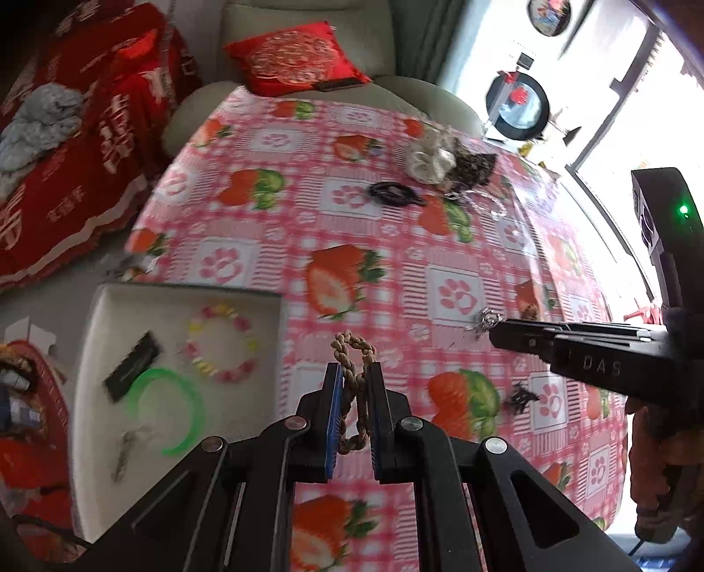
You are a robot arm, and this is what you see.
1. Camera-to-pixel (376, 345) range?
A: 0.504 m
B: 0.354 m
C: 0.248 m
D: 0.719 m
C
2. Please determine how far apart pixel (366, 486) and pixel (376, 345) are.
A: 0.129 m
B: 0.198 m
A
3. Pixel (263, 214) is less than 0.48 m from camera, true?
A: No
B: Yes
B
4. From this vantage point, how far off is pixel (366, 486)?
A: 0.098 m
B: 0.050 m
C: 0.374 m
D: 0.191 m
D
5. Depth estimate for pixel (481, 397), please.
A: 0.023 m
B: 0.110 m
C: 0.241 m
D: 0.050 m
C
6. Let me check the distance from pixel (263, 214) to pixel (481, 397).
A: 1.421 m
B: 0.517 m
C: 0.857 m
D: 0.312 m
D
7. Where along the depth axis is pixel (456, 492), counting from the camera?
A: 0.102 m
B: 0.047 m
B
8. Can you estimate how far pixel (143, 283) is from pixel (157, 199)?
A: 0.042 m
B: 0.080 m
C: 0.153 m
C
